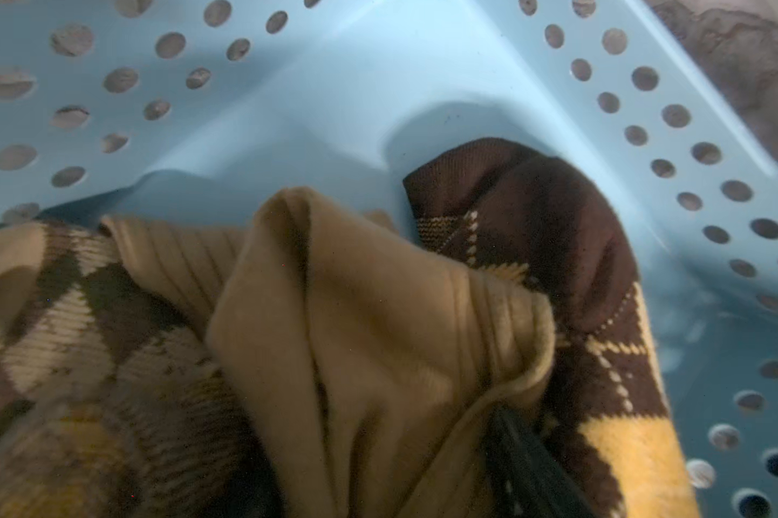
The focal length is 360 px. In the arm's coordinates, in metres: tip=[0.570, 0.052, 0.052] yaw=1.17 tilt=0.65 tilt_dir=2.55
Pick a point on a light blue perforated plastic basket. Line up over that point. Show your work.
Light blue perforated plastic basket: pixel (350, 83)
Spot straight below the gripper: (402, 428)
Gap right in the image ≈ -0.015 m
Gap up in the image ≈ 0.105 m
Image right, in the arm's axes = (cos(yaw), sin(yaw)) = (cos(1.17), sin(1.17)) = (0.390, 0.921)
Image up, in the arm's axes = (-sin(yaw), cos(yaw)) = (-0.921, 0.390)
Move = gap right × image right + gap up × image up = -0.015 × (0.390, 0.921) + 0.105 × (-0.921, 0.390) = (-0.103, 0.027) m
Target = tip + move = (0.570, 0.052) + (-0.103, 0.027) = (0.467, 0.079) m
Distance to move = √((-0.103)² + 0.027²) = 0.106 m
Lined up before the move (within 0.02 m)? 0.106 ≥ 0.02, so no
